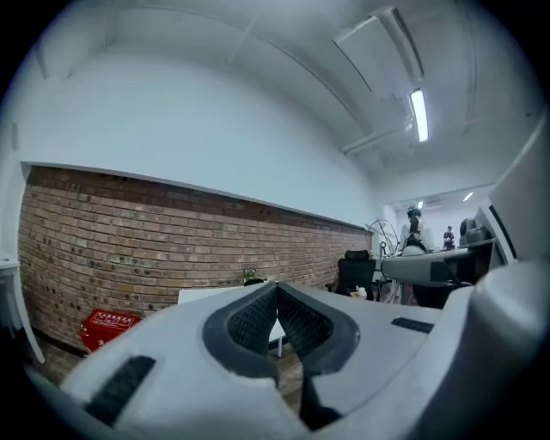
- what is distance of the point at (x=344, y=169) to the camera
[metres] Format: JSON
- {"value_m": 2.01}
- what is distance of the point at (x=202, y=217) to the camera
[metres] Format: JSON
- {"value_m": 0.85}
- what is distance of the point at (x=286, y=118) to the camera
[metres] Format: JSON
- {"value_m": 1.30}
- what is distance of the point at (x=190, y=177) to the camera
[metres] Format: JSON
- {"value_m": 0.70}
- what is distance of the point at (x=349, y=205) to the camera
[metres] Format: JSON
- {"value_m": 1.93}
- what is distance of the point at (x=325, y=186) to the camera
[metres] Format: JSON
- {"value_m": 1.55}
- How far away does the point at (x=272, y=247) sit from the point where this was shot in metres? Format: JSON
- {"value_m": 1.16}
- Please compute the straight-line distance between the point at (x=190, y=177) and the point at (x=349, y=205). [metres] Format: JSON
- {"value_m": 2.12}
